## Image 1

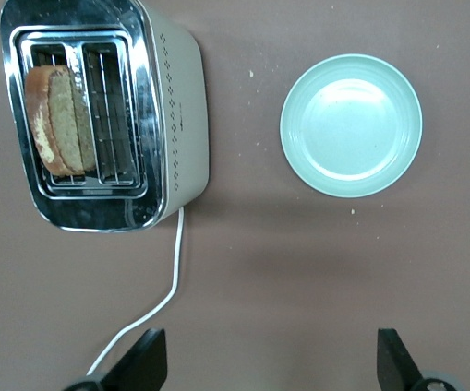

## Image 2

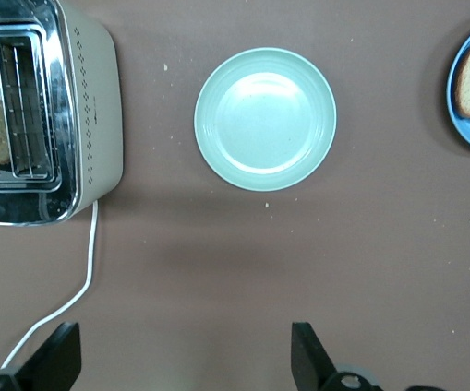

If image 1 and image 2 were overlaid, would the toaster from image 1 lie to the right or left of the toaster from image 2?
right

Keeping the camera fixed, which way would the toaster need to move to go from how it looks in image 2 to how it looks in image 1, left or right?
right

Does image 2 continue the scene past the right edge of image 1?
yes

